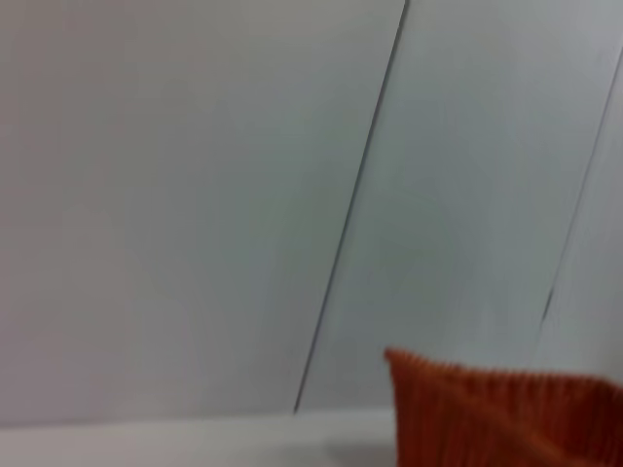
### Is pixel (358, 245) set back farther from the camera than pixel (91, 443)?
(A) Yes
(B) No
A

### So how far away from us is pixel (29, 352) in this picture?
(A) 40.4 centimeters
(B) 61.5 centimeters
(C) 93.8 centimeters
A

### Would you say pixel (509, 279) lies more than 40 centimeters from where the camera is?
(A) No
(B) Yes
B

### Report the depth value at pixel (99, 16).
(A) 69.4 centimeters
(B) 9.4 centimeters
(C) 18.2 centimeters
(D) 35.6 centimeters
D

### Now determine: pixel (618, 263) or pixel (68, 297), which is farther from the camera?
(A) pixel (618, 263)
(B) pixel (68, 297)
A

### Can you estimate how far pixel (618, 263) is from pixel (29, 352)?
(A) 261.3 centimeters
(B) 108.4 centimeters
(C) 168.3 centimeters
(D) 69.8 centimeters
D

